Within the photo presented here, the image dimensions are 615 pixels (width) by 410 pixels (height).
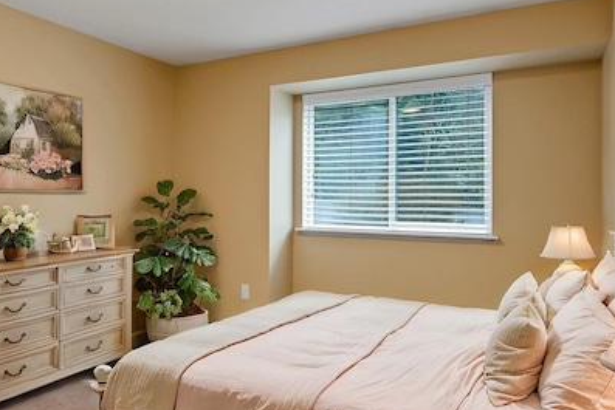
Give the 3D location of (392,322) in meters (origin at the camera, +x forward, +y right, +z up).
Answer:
(2.67, 0.45, -0.64)

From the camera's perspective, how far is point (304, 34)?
12.1 feet

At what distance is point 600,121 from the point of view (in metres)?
3.44

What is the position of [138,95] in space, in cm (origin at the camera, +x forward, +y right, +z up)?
(409, -147, 95)

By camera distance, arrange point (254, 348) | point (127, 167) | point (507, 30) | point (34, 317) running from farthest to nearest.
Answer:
point (127, 167) > point (507, 30) > point (34, 317) > point (254, 348)

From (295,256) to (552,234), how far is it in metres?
2.06

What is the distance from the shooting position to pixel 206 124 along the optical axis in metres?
4.39

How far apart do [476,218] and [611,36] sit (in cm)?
142

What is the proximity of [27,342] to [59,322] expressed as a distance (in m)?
0.24

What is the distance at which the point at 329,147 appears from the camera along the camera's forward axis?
439 cm

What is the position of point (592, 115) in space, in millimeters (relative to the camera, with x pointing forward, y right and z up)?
(3467, 1880, 595)

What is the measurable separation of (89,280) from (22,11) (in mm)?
1859

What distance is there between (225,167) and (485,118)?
7.04ft

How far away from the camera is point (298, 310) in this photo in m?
2.88

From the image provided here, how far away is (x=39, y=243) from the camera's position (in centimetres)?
319

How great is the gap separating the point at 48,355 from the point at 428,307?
2368 mm

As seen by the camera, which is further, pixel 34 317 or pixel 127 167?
pixel 127 167

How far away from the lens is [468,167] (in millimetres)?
3846

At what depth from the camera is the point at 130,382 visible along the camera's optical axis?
2018 mm

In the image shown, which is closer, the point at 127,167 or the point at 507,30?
the point at 507,30

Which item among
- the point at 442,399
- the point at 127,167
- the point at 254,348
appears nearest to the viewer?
the point at 442,399

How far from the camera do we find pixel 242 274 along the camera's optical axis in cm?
423

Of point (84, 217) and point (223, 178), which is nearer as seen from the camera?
point (84, 217)
